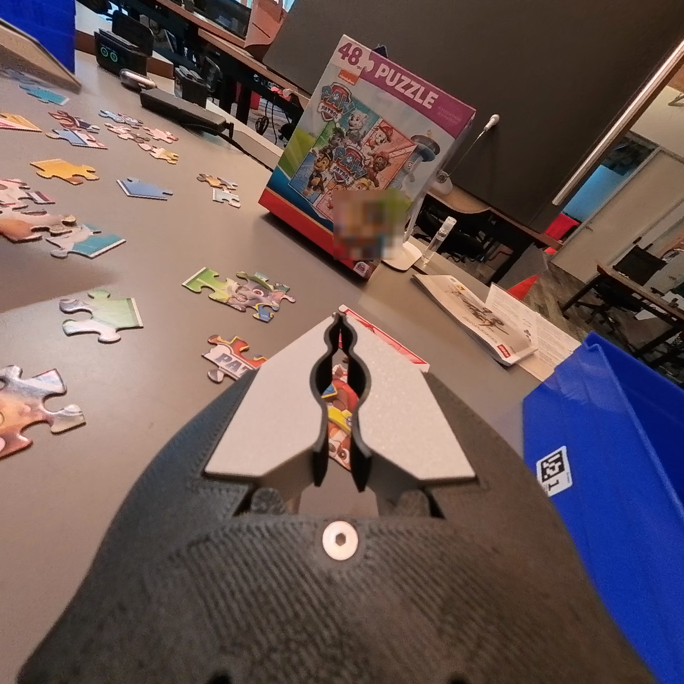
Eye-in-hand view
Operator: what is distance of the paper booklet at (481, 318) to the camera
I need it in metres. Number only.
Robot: 0.454
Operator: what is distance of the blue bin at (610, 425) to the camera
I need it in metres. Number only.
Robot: 0.194
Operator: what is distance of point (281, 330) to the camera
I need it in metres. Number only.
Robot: 0.255
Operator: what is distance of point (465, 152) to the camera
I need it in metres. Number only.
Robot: 0.363
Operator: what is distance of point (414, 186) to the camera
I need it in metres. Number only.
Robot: 0.332
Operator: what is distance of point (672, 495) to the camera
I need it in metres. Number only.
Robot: 0.134
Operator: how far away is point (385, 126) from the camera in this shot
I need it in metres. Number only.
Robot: 0.332
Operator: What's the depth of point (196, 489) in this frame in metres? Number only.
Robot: 0.061
